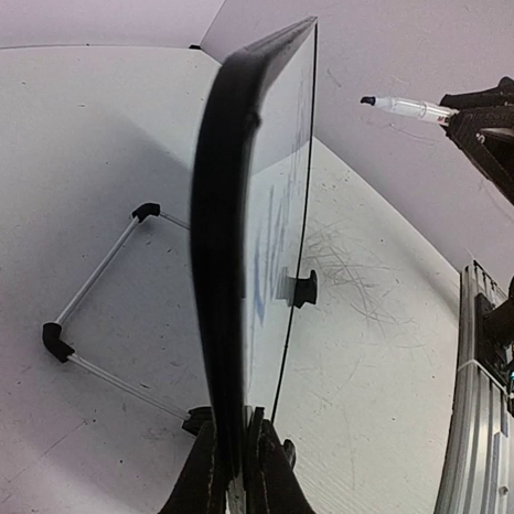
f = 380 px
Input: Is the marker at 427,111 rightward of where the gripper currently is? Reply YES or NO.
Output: YES
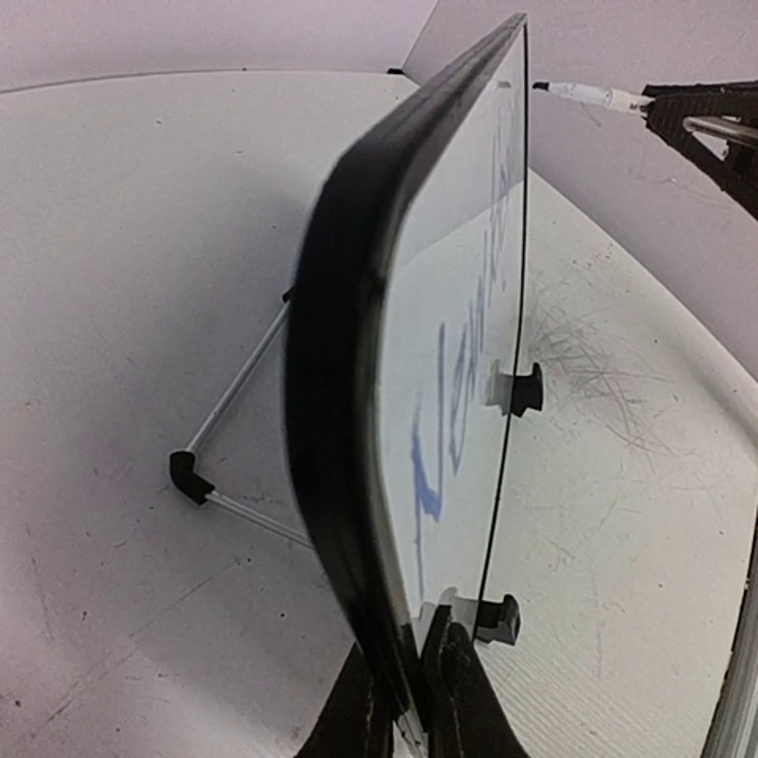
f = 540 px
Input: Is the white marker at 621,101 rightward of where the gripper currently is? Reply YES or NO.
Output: YES
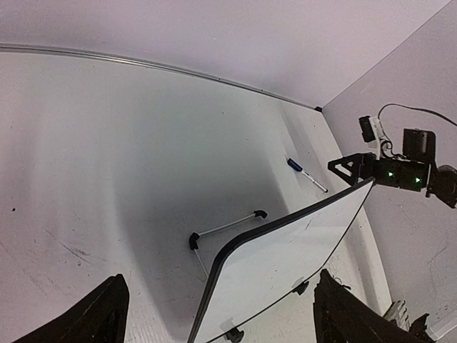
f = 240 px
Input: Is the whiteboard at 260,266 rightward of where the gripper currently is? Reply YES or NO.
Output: YES
